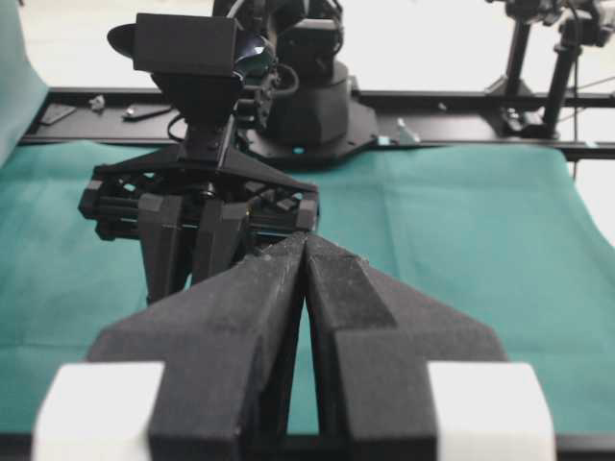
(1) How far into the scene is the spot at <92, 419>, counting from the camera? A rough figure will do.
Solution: approximately 2 in
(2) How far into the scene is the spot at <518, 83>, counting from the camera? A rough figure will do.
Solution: approximately 32 in
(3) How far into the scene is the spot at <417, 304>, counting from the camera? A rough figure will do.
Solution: approximately 3 in
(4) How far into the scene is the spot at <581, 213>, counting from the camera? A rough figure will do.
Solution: approximately 24 in
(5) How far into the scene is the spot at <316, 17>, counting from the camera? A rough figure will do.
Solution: approximately 24 in
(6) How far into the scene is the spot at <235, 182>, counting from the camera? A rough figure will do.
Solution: approximately 13 in
